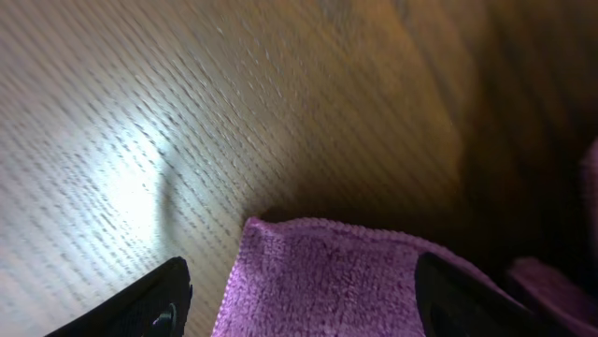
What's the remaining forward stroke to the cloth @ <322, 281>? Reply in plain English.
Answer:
Depth-wise, along the approach, the cloth @ <322, 281> lies in front of the fingers by 1.5 centimetres.
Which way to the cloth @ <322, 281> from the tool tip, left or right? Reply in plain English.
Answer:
In the photo, the cloth @ <322, 281> is found to the right of the gripper.
